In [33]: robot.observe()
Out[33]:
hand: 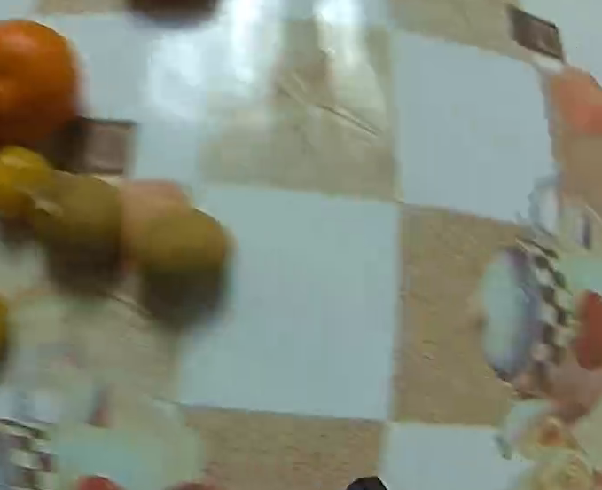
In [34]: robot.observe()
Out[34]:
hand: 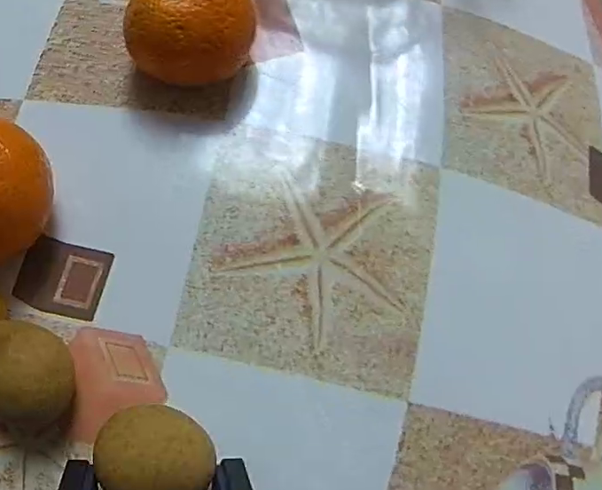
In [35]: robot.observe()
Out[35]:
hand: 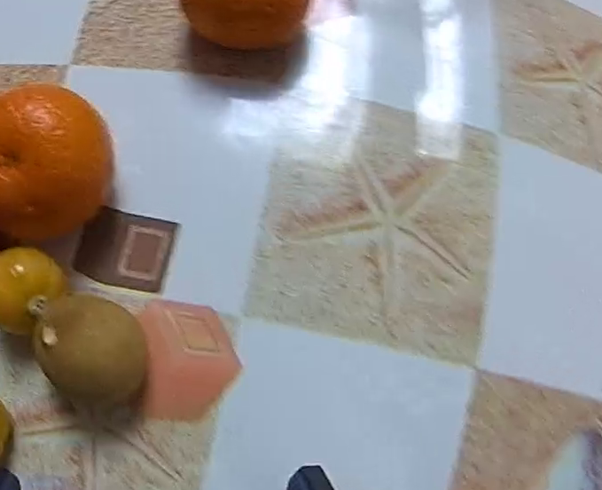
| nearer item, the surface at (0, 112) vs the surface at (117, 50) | the surface at (0, 112) |
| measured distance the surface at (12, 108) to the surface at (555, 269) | 145 mm |
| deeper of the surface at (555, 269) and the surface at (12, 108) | the surface at (555, 269) |
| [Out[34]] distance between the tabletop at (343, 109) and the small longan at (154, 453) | 108 mm |
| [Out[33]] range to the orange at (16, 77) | 132 mm |
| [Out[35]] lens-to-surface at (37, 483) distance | 119 mm |
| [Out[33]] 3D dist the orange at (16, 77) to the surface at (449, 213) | 136 mm |
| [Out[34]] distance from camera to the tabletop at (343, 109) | 158 mm |
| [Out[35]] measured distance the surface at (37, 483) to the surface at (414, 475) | 98 mm |
